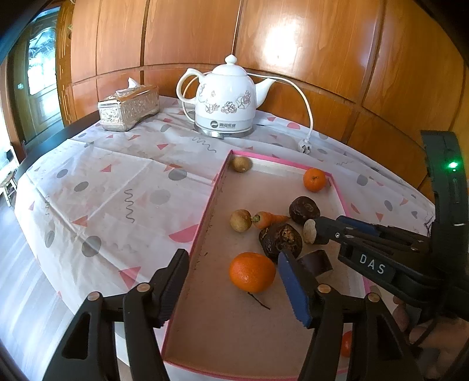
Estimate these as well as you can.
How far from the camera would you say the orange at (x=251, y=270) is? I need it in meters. 0.140 meters
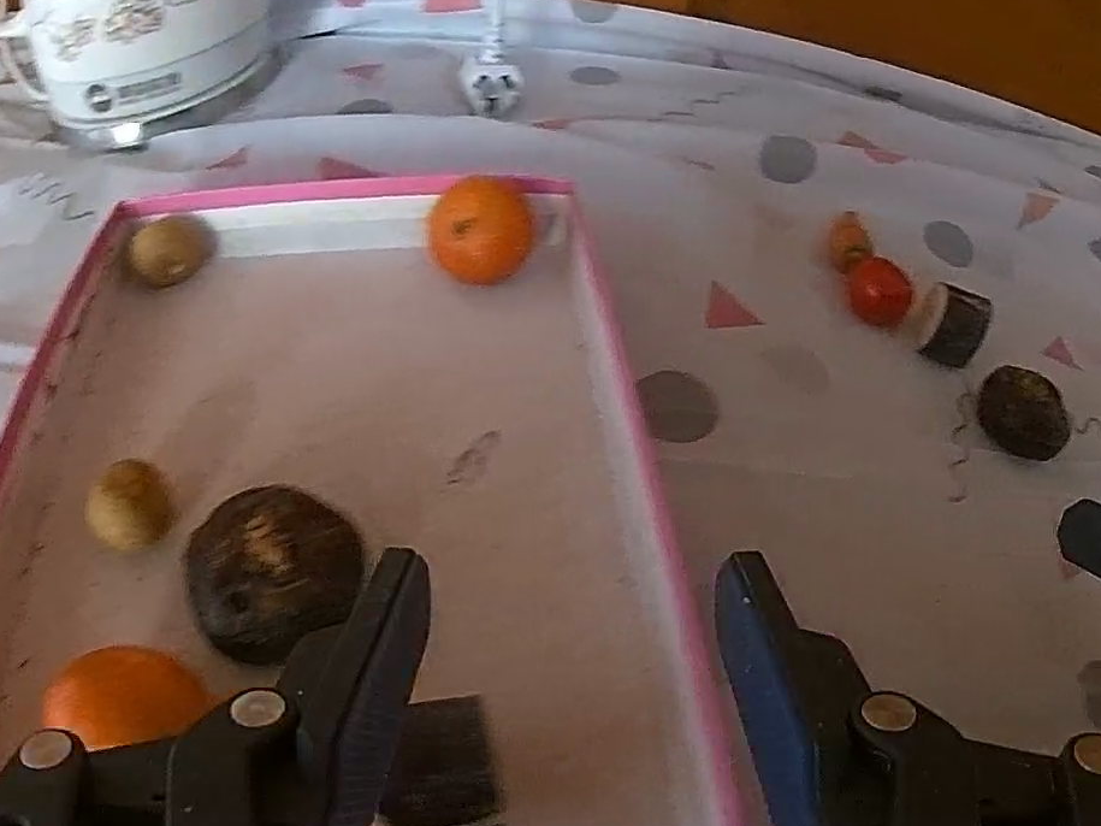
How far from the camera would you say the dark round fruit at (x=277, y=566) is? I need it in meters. 0.160 meters
